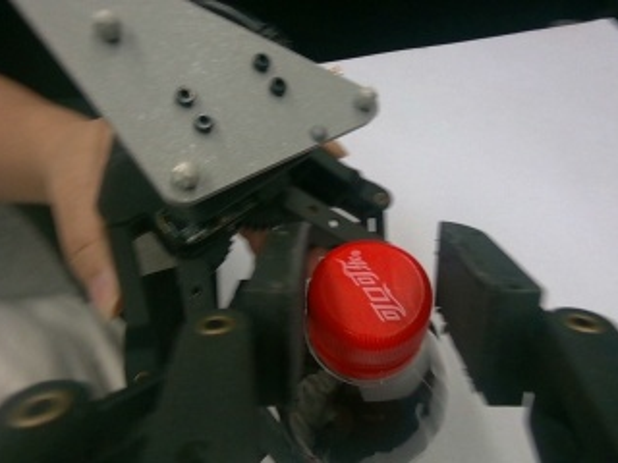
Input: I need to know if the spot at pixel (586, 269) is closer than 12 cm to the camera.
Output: No.
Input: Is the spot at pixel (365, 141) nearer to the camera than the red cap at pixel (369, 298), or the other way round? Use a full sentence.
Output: From the camera's viewpoint, the closer of the red cap at pixel (369, 298) and the spot at pixel (365, 141) is the red cap at pixel (369, 298).
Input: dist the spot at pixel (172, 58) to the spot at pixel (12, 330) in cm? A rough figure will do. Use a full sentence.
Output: A straight line from the spot at pixel (172, 58) to the spot at pixel (12, 330) would be 32 cm long.
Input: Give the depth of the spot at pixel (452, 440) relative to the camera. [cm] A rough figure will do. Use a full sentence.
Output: The depth at the spot at pixel (452, 440) is 24 cm.
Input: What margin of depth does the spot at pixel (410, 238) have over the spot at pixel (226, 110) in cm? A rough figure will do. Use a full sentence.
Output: The depth of the spot at pixel (410, 238) exceeds that of the spot at pixel (226, 110) by 23 cm.
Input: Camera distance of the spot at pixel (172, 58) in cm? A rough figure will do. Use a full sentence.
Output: The spot at pixel (172, 58) is at a depth of 10 cm.
